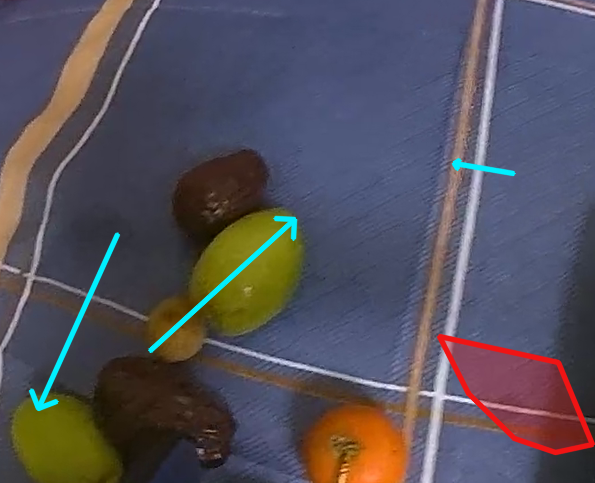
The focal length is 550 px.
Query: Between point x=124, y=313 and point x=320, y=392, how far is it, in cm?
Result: About 9.2 cm.
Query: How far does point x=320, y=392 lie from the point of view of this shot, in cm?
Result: About 20.0 cm.
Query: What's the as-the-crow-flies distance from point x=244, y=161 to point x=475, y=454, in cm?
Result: About 14.7 cm.
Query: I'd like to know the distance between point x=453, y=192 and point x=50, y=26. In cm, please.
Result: About 29.1 cm.
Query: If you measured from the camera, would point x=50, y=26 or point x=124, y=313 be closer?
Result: Point x=124, y=313.
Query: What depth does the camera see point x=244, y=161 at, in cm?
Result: About 22.6 cm.
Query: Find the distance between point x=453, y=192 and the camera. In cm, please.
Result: About 22.3 cm.
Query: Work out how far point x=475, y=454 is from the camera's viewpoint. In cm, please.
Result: About 18.0 cm.
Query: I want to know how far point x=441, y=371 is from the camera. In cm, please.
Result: About 19.5 cm.
